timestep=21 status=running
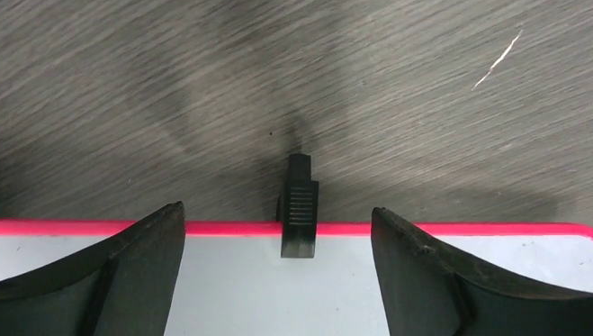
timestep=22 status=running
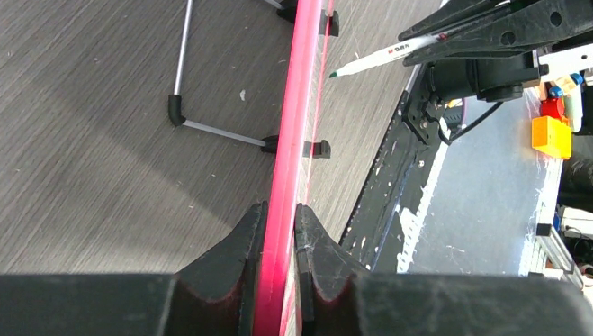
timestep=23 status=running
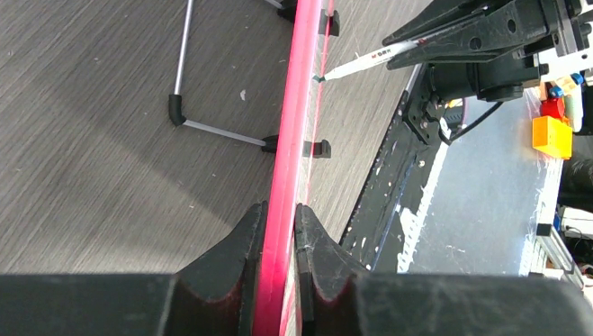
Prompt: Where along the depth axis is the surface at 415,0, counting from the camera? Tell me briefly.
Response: It's 58.2 cm away.

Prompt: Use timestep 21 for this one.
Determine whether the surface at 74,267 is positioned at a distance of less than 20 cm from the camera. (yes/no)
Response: Yes.

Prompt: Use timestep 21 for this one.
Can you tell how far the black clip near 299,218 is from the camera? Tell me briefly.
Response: 14.6 cm or so.

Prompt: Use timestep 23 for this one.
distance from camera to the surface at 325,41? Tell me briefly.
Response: Approximately 42.9 cm.

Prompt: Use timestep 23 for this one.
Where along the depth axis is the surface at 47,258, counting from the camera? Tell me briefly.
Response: The surface at 47,258 sits about 25.8 cm away.

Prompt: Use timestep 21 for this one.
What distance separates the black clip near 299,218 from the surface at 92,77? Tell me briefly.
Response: It comes to 9.0 cm.

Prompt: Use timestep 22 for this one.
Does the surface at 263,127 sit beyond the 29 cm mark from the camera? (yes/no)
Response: Yes.

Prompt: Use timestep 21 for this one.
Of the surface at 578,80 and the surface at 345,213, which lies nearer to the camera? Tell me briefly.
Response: Closer: the surface at 578,80

